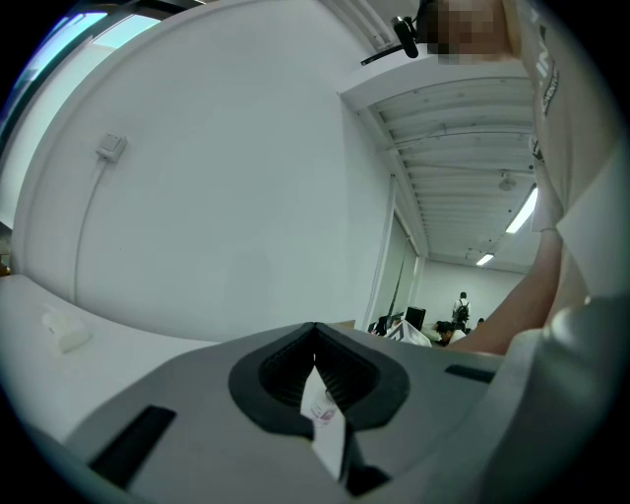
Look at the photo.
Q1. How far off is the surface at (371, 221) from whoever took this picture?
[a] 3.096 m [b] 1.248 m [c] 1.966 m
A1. b

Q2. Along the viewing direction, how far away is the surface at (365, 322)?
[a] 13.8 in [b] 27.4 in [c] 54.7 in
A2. c

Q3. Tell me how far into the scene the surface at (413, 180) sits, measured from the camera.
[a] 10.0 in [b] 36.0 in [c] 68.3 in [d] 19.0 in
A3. c

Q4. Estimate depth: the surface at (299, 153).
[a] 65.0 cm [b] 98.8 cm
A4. a

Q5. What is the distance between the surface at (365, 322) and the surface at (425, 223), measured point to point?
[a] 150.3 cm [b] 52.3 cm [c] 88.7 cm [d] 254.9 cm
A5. d

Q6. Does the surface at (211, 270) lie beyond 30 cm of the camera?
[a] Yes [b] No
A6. a

